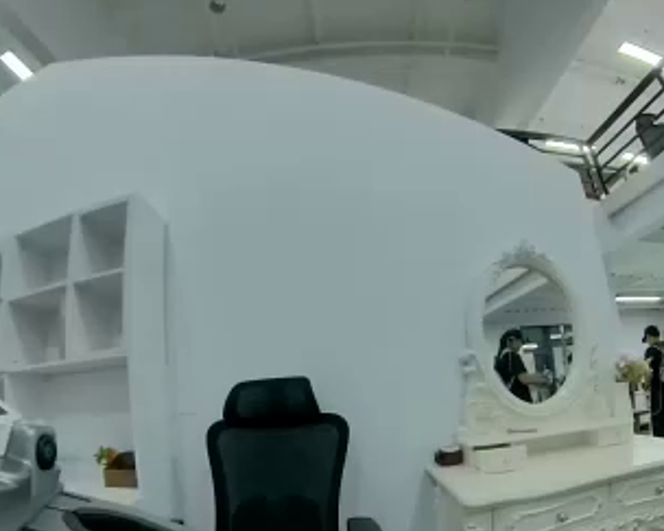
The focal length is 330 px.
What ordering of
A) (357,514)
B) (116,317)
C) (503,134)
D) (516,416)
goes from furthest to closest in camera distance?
(503,134), (116,317), (516,416), (357,514)

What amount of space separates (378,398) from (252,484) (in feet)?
1.812

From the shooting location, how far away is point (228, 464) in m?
0.935

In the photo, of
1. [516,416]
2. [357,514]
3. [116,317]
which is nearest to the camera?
[357,514]

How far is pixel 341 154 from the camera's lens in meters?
1.506

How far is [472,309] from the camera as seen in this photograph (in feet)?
4.008

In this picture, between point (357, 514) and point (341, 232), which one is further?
point (341, 232)

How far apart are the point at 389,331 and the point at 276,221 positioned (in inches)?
25.29

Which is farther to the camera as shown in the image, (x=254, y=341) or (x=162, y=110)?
(x=162, y=110)

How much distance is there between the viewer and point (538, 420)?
1048 mm

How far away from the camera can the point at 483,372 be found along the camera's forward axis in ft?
3.677

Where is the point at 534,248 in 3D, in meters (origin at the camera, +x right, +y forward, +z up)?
(0.811, 1.257, 0.109)

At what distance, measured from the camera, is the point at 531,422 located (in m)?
1.049

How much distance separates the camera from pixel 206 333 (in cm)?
124.4

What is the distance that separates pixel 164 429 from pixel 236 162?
1.167 meters

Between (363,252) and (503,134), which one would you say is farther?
(503,134)

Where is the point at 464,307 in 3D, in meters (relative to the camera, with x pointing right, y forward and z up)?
(0.521, 1.255, -0.146)

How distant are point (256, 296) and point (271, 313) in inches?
3.77

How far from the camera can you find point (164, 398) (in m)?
1.110

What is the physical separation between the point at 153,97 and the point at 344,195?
3.951 ft

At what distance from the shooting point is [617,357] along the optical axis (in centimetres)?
112.9

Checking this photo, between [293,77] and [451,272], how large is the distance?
1245mm

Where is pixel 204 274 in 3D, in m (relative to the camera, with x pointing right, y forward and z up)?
(-0.522, 1.331, -0.020)
